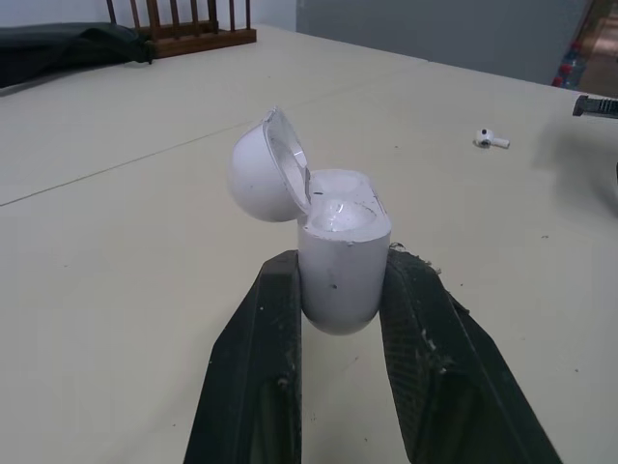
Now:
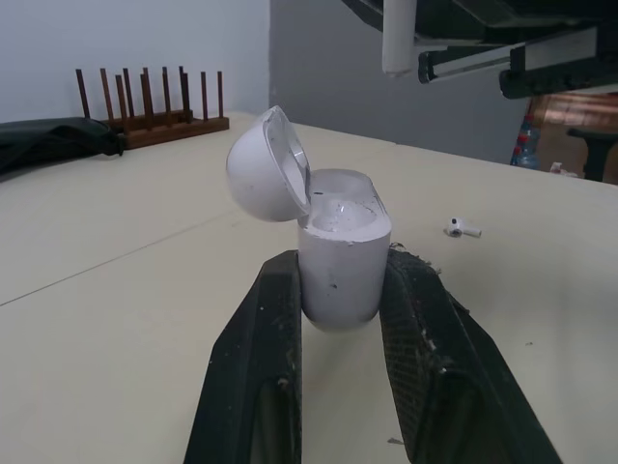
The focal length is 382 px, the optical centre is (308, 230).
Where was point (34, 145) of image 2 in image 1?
[67, 48]
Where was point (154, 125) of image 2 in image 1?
[182, 34]
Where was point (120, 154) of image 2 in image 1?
[149, 62]
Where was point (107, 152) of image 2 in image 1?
[138, 59]
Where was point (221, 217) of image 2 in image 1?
[252, 121]
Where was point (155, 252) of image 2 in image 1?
[191, 149]
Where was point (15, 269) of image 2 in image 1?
[65, 157]
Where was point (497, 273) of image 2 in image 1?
[521, 180]
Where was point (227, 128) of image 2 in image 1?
[254, 40]
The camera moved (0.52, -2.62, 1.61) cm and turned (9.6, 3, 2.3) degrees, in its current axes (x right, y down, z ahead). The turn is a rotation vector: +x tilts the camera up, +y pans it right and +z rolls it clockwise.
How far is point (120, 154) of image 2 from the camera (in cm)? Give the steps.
In image 1: (149, 62)
Lens distortion: small
Corrected for the turn = (149, 62) rotated by (-9.6, -3, -2.3) degrees = (129, 137)
Disparity in y = 137 - 154 = -17 px
Pixels from centre = 137 - 230 = -93 px
Depth = (focal length * move down - pixels from centre * move ahead) / disparity = (382 * (-2.62) - (-93) * 1.61) / (-17) = (-1000.84 - (-149.73)) / (-17) = -851.11 / (-17) = 50.1 cm
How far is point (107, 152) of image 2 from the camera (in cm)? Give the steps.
In image 1: (138, 59)
Lens distortion: small
Corrected for the turn = (138, 59) rotated by (-9.6, -3, -2.3) degrees = (119, 135)
Disparity in y = 135 - 152 = -17 px
Pixels from centre = 135 - 230 = -95 px
Depth = (focal length * move down - pixels from centre * move ahead) / disparity = (382 * (-2.62) - (-95) * 1.61) / (-17) = (-1000.84 - (-152.95)) / (-17) = -847.89 / (-17) = 49.9 cm
